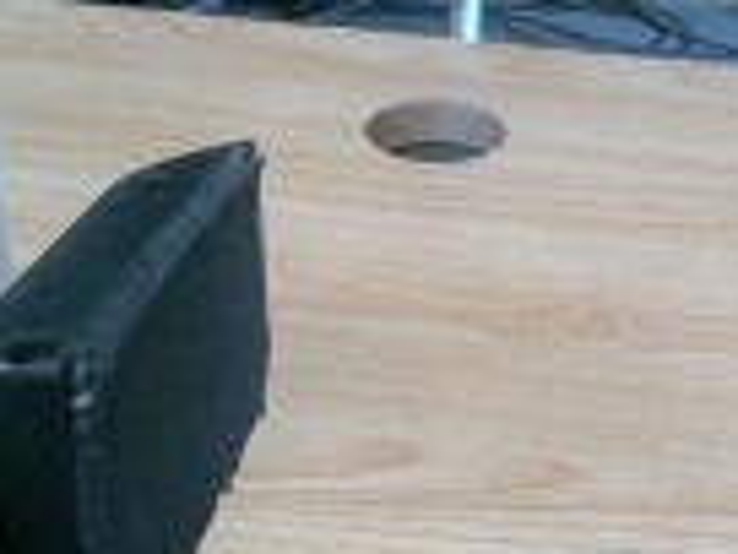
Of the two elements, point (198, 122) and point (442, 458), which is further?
point (198, 122)

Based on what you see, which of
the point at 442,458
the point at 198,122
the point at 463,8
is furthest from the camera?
the point at 463,8

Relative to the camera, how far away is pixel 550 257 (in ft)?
1.14

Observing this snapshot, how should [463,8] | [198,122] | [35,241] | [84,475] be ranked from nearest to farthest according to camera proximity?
[84,475] → [35,241] → [198,122] → [463,8]

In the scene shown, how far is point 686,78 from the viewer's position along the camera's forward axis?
17.93 inches

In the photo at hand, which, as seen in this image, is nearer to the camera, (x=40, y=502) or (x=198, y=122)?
(x=40, y=502)

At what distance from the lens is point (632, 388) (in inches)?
11.65

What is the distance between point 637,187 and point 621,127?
0.04m

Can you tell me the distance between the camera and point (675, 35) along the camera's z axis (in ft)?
6.68

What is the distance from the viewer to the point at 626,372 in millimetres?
301

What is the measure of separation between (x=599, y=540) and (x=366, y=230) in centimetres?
13.7

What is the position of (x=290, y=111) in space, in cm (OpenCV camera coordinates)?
(-2.7, -6.0, 43.1)

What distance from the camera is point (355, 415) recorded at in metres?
0.29

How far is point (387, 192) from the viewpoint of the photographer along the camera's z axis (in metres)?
0.38

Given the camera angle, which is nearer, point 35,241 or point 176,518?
point 176,518

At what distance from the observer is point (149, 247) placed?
8.6 cm

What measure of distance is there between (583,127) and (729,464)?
0.18 m

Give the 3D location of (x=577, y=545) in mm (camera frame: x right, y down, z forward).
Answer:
(45, 57, 254)

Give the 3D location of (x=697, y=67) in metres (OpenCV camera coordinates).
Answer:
(0.135, -0.085, 0.466)

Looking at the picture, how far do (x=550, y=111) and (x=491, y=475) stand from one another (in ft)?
0.64

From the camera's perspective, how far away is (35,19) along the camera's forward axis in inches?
20.05

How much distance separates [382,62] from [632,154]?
11.7 centimetres

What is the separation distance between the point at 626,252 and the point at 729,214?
43 mm
